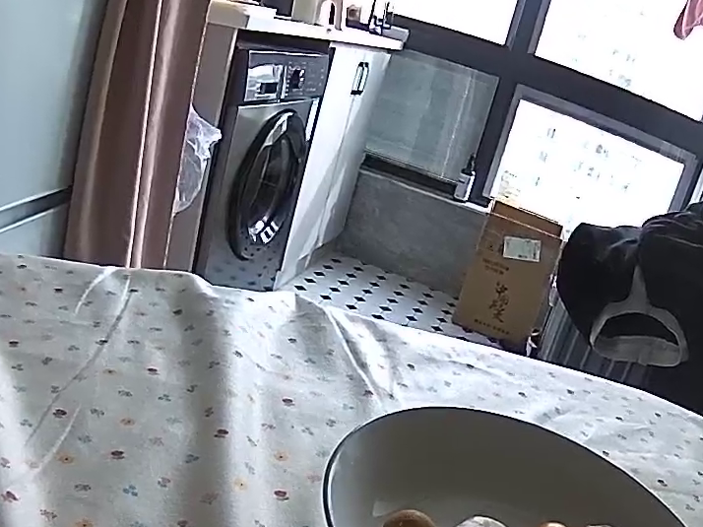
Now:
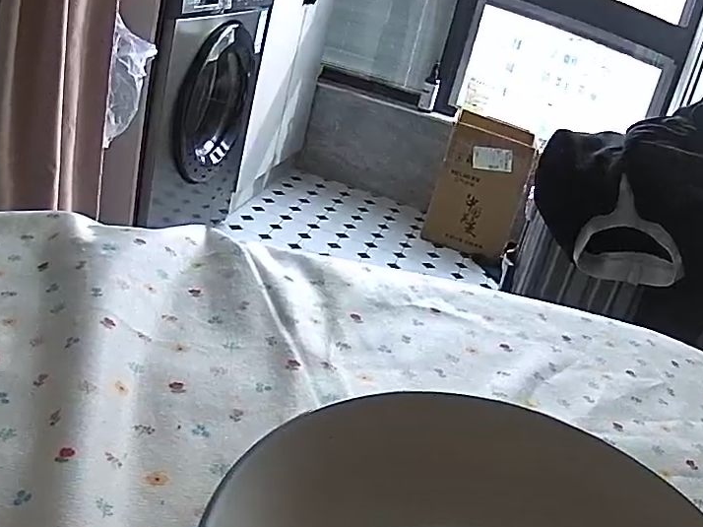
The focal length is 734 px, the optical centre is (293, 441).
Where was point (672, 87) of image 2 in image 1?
[693, 181]
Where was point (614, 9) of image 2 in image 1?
[641, 106]
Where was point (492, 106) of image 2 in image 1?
[524, 198]
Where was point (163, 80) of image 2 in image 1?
[224, 162]
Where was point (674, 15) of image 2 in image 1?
[697, 112]
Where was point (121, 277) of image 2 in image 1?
[241, 324]
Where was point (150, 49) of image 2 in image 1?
[214, 133]
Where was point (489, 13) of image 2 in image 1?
[524, 108]
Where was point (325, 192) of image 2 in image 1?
[363, 275]
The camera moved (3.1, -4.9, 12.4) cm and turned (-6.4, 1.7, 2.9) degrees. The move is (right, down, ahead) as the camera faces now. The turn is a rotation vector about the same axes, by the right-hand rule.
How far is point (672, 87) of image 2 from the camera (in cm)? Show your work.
In image 1: (693, 181)
Lens distortion: too large to triangulate
Depth by eye ≈ 217.0 cm
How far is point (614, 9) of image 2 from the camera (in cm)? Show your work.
In image 1: (641, 106)
Lens distortion: too large to triangulate
Depth by eye ≈ 209.2 cm
